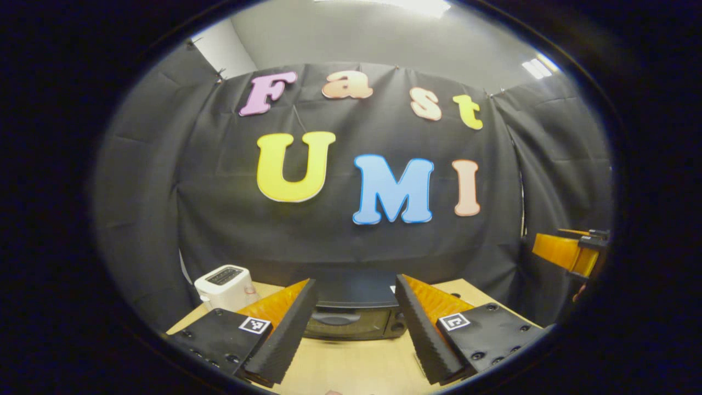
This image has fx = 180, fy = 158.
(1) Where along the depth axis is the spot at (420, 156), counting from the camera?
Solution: 726 millimeters
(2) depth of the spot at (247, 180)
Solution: 670 millimeters
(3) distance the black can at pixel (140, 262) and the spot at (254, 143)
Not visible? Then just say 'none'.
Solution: none
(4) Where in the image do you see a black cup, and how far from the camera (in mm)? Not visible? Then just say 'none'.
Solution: none
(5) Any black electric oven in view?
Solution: yep
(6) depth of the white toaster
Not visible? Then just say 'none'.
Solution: 375 millimeters
